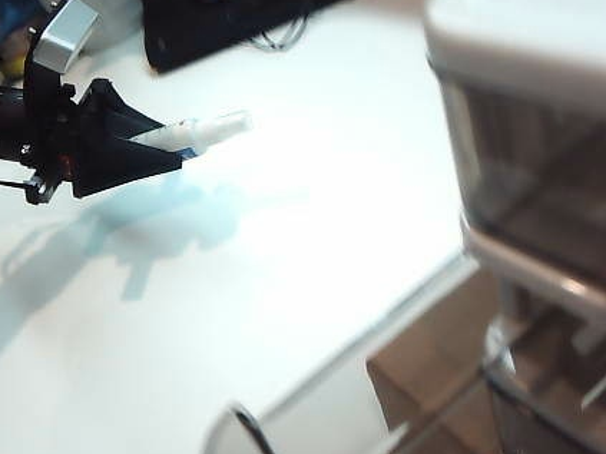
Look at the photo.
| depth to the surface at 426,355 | 26.9 centimetres |
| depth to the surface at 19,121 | 48.8 centimetres |
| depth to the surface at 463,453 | 24.3 centimetres |
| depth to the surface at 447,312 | 28.4 centimetres |
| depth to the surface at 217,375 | 42.0 centimetres |
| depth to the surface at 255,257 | 50.1 centimetres |
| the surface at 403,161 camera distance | 54.0 centimetres |
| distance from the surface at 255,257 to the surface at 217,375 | 11.2 centimetres |
